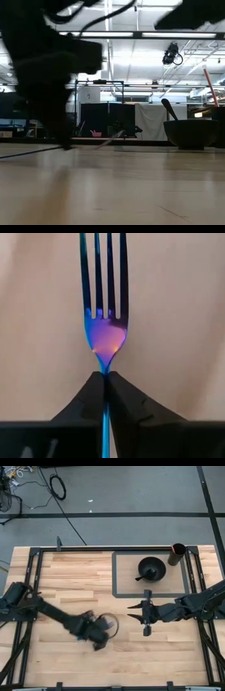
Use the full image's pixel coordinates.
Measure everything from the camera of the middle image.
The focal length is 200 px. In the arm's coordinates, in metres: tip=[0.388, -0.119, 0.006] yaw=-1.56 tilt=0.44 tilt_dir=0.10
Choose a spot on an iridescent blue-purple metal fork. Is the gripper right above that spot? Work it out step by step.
Iridescent blue-purple metal fork: at (104, 327)
Where the gripper would land: (105, 381)
Gap right in the image ≈ -0.002 m
Gap up in the image ≈ 0.029 m
Image right, in the arm's axes = (cos(yaw), sin(yaw)) = (cos(-1.56), sin(-1.56)) = (0.011, -1.000)
Image up, in the arm's axes = (-sin(yaw), cos(yaw)) = (1.000, 0.011)
Move = gap right × image right + gap up × image up = -0.002 × (0.011, -1.000) + 0.029 × (1.000, 0.011) = (0.029, 0.002) m
New position = tip + move = (0.388, -0.119) + (0.029, 0.002) = (0.417, -0.117) m
Length of the move = √(0.029² + 0.002²) = 0.029 m
Lined up (within 0.02 m)? 0.029 ≥ 0.02, so no
